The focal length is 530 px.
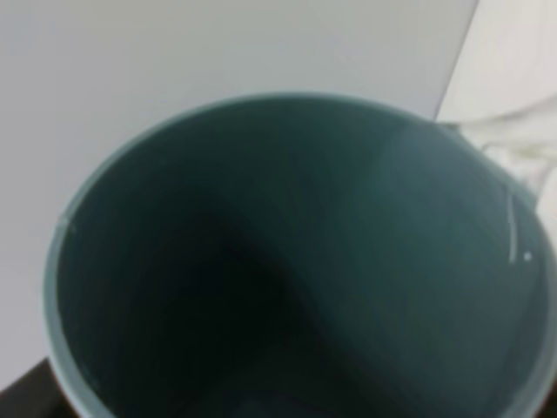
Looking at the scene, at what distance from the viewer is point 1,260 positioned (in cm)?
30.0

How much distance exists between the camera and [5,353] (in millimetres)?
295

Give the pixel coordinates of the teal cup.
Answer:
(288,261)
